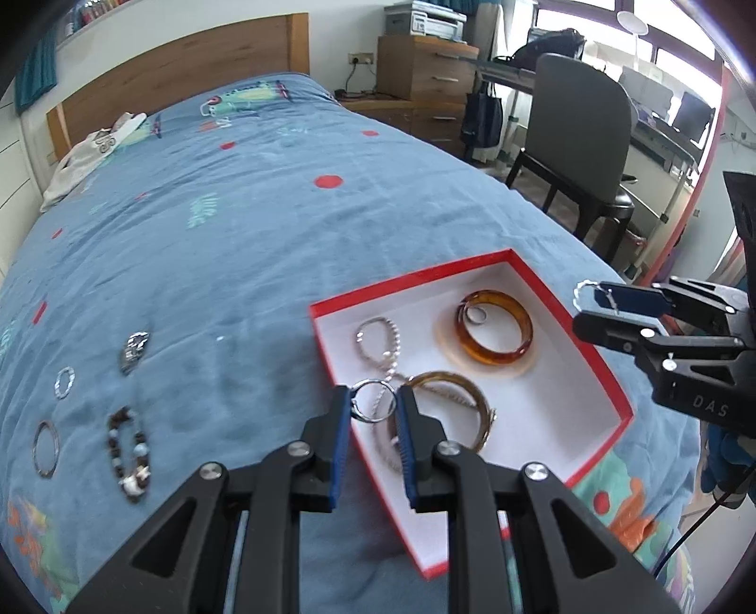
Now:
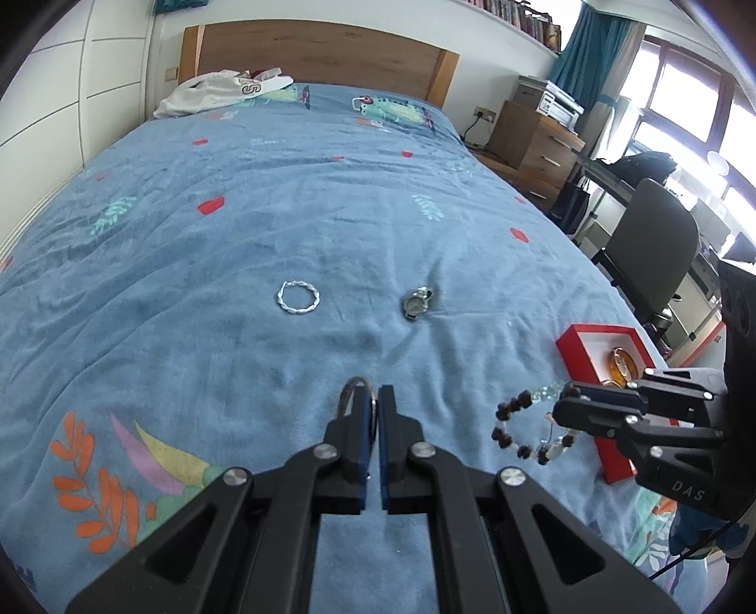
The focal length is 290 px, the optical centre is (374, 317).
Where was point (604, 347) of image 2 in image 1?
[446, 301]
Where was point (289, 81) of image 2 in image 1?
[142, 117]
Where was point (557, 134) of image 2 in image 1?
[442, 49]
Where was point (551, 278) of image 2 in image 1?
[353, 224]
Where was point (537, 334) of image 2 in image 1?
[259, 341]
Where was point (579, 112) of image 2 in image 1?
[462, 20]
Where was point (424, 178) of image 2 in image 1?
[223, 169]
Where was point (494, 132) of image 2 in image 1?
[378, 72]
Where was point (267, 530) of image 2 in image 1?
on the gripper
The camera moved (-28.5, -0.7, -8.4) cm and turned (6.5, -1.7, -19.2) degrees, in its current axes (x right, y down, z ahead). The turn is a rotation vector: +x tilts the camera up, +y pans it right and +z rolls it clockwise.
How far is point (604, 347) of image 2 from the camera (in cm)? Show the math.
Same point in image 1: (446, 301)
Lens distortion: too large to triangulate
Depth by eye ≈ 34.3 cm
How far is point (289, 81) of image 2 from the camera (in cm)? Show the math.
Same point in image 1: (142, 117)
Lens distortion: too large to triangulate
Depth by eye ≈ 94.1 cm
